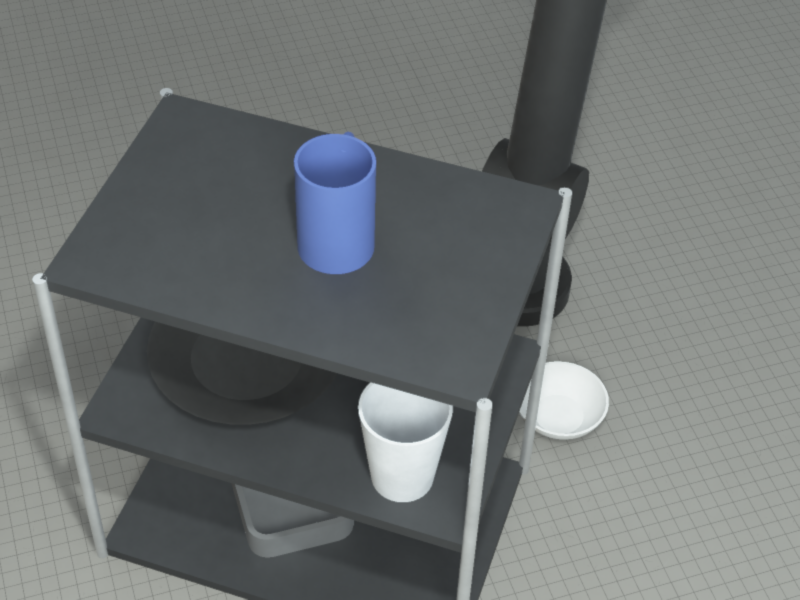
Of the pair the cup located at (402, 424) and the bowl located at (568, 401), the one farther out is the bowl.
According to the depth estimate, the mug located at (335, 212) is 1.32 meters from the camera.
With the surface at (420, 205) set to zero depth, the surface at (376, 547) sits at 0.27 meters.
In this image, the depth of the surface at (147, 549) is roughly 1.70 meters.
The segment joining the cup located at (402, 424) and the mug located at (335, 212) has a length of 0.27 meters.
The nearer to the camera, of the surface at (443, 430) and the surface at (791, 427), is the surface at (443, 430).
